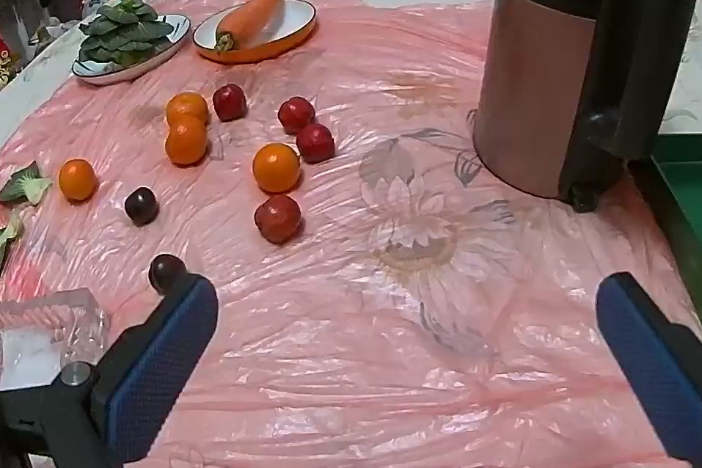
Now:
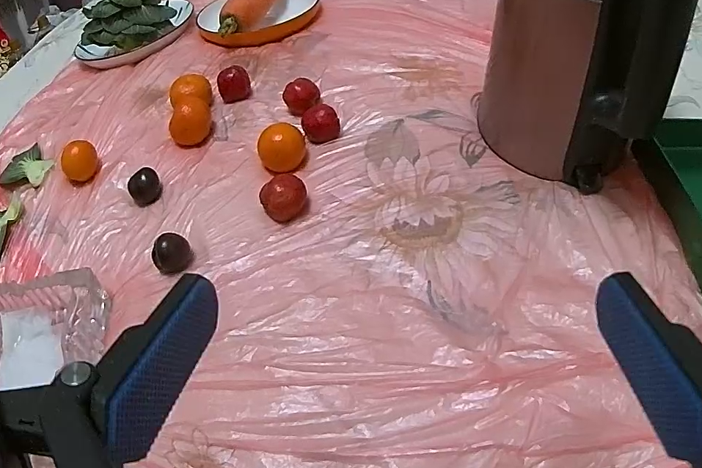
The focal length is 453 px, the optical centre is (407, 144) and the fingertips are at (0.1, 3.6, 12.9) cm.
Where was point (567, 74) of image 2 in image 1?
[562, 91]
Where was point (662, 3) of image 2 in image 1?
[656, 20]
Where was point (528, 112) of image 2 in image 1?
[524, 129]
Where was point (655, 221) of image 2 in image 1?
[651, 240]
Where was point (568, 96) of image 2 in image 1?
[563, 112]
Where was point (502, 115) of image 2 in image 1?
[498, 132]
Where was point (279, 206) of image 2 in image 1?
[274, 227]
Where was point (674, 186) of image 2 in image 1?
[670, 205]
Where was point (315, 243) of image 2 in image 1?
[309, 264]
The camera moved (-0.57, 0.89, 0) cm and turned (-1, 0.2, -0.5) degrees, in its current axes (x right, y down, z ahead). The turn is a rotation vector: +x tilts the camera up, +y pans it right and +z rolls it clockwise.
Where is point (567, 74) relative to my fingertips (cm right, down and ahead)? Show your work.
Same point in image 1: (562, 91)
Lens distortion: too large to triangulate
Depth ≈ 30.3 cm
Right of the camera ≈ 11.3 cm
Down from the camera ≈ -5.0 cm
From the fingertips = (right, down, depth) − fingertips = (11.3, -5.0, 30.3) − (0.1, 3.6, 12.9) = (11.2, -8.6, 17.4) cm
Between the fingers? no
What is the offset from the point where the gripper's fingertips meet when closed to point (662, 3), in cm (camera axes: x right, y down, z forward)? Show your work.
Same point in image 1: (656, 20)
Lens distortion: too large to triangulate
Depth ≈ 20.3 cm
Right of the camera ≈ 13.5 cm
Down from the camera ≈ -7.5 cm
From the fingertips = (right, down, depth) − fingertips = (13.5, -7.5, 20.3) − (0.1, 3.6, 12.9) = (13.4, -11.1, 7.4) cm
Between the fingers? no
